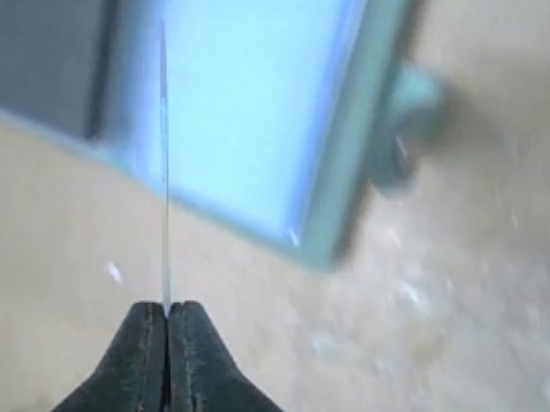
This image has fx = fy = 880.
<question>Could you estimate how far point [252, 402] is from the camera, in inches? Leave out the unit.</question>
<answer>3.8</answer>
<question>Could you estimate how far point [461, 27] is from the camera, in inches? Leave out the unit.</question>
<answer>8.9</answer>
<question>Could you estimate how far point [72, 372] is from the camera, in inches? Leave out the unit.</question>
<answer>12.9</answer>
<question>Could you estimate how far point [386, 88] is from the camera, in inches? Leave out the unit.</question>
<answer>9.3</answer>
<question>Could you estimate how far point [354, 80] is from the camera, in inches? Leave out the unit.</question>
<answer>9.3</answer>
